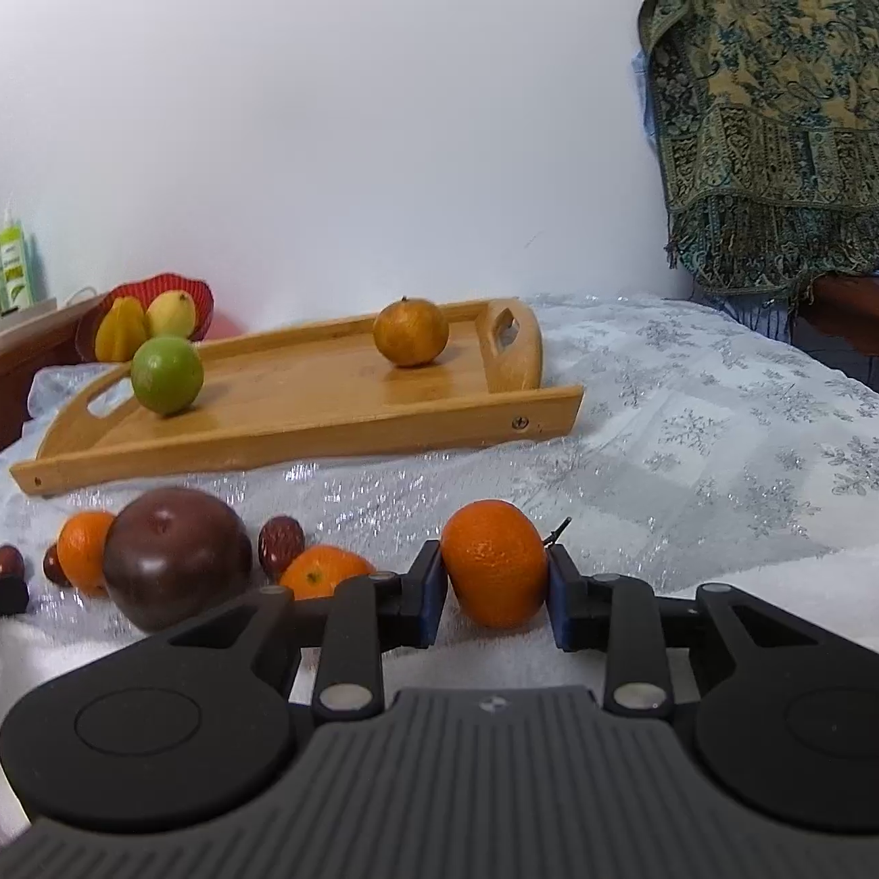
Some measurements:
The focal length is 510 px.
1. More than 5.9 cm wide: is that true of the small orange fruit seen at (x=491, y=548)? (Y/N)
N
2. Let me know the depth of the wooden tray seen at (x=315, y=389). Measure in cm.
That's 34.3 cm.
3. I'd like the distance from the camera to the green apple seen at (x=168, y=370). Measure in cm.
Roughly 30.7 cm.
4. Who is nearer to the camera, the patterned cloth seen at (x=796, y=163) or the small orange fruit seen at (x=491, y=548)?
Looks like the small orange fruit.
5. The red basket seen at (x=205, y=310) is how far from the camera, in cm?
Somewhere near 60.7 cm.
